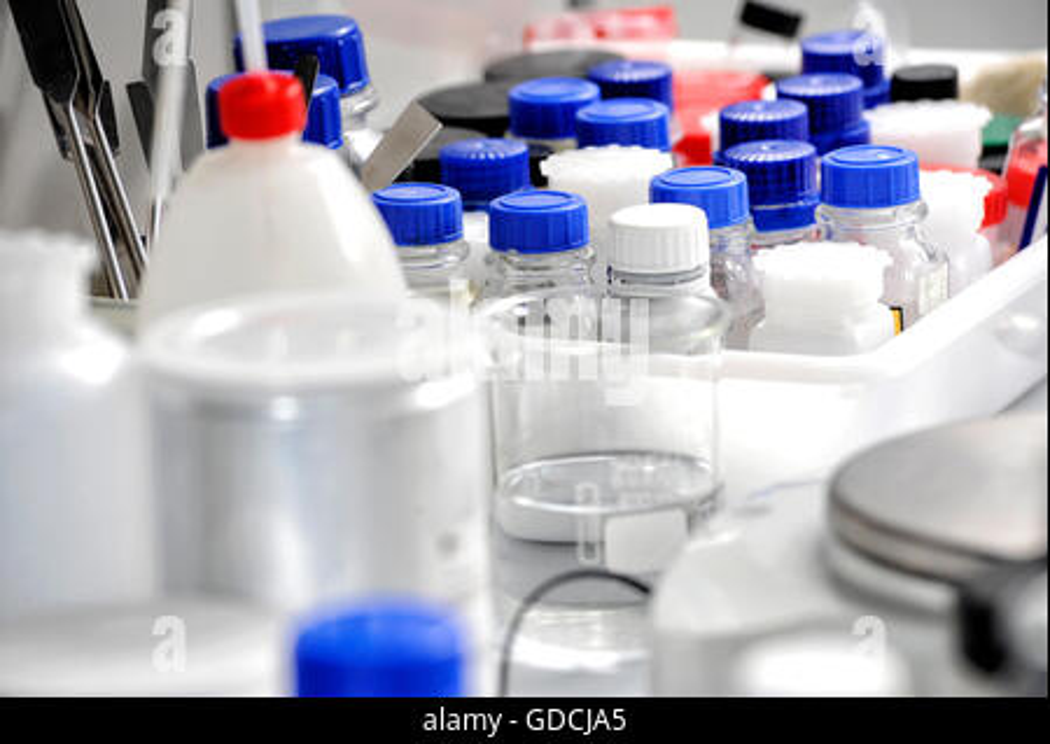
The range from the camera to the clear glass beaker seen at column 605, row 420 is 98 cm.
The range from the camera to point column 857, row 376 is 96 cm.
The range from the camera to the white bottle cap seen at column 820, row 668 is 70 cm.
